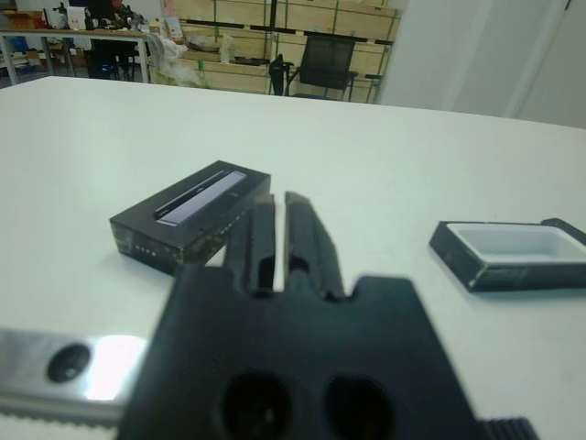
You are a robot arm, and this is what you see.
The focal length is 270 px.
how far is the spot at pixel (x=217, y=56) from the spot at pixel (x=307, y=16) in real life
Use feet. About 3.0 ft.
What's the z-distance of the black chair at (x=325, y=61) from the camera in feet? About 7.7 ft.
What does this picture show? It shows a gripper's view of a white table holding two small dark boxes, in a room with wooden crates and office furniture.
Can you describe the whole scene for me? A dark two-fingered gripper reaches over a white tabletop, with a dark box to the left and an open dark box with a pale interior to the right. A metal strip lies along the lower left. In the background there are large wooden crates, an office chair and another table with assorted items on it.
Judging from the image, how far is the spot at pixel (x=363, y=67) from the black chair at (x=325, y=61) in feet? About 1.6 ft.
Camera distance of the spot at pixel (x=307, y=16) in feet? About 7.8 ft.
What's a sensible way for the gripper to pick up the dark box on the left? Close the fingers gently across its narrower sides, so the box isn't crushed.
